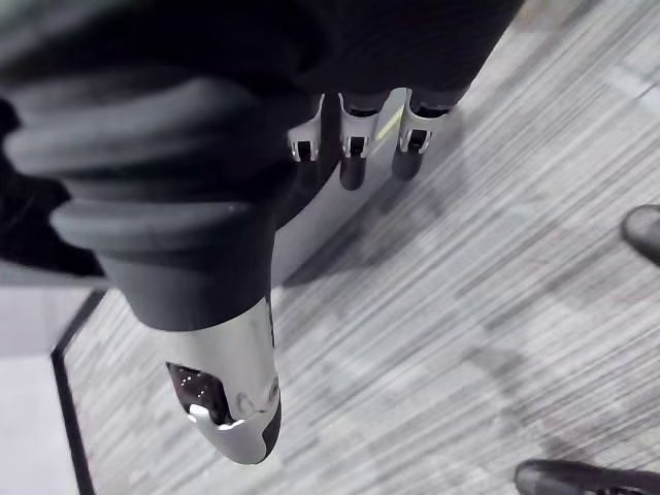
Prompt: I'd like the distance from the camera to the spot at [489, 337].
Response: 0.525 metres

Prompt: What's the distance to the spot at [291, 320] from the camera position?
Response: 0.745 metres

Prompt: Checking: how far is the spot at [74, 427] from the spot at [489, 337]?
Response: 1.705 metres

